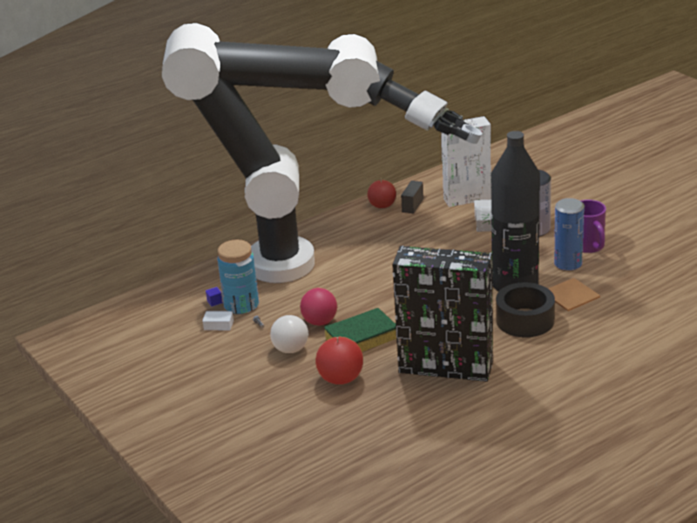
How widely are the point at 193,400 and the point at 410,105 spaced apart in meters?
0.669

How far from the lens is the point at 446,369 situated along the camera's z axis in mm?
2247

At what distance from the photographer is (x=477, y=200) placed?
2.708m

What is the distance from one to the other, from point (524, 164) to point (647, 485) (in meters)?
0.626

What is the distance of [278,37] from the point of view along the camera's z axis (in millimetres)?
5363

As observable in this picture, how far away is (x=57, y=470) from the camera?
124.68 inches

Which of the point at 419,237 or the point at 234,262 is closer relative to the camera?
the point at 234,262

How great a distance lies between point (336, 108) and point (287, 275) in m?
2.307

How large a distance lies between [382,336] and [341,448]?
287mm

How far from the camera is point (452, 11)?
5479 millimetres

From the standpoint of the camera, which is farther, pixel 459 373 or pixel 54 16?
pixel 54 16

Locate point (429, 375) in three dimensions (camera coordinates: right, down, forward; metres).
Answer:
(0.139, 0.194, 2.263)

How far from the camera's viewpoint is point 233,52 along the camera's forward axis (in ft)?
7.737

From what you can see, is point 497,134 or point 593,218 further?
point 497,134

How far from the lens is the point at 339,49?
8.111 ft

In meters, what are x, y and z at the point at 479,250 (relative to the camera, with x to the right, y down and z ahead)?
(0.257, -0.021, 2.598)

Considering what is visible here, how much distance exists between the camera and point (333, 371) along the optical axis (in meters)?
2.220
